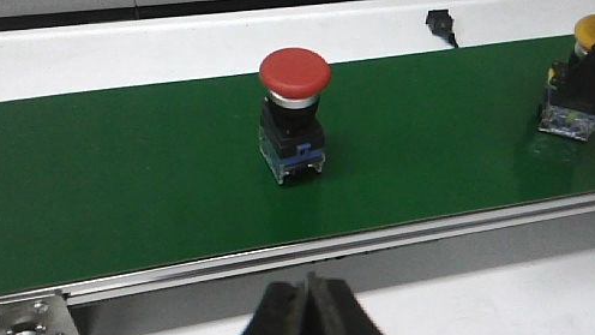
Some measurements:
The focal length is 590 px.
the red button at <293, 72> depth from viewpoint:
29.4 centimeters
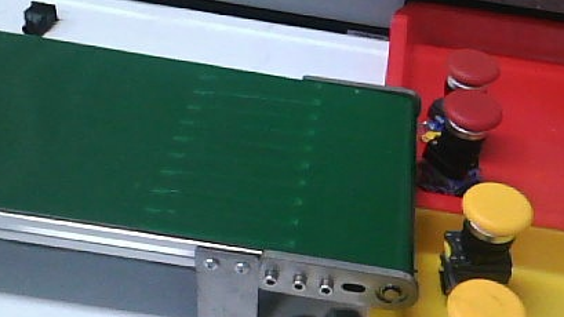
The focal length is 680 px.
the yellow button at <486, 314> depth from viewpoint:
31.8 centimeters
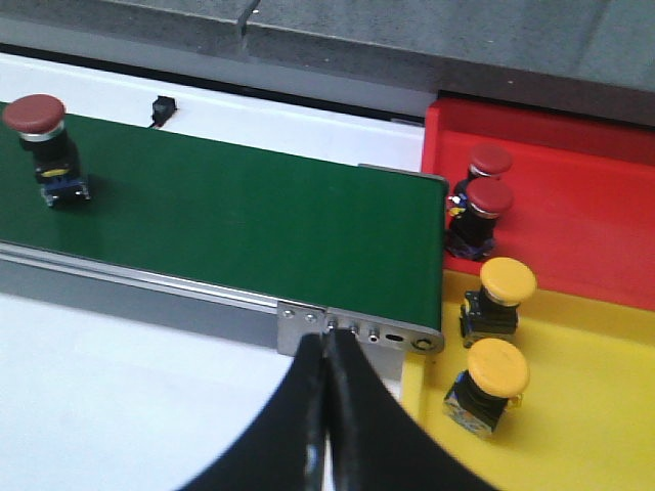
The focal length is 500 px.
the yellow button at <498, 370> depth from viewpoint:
30.8 centimeters
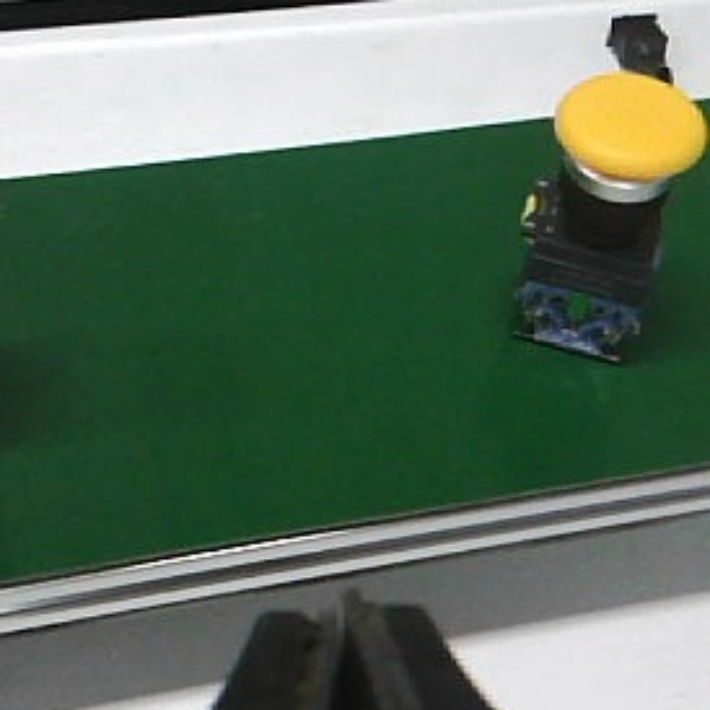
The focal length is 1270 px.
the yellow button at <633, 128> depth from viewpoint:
31.9 centimeters
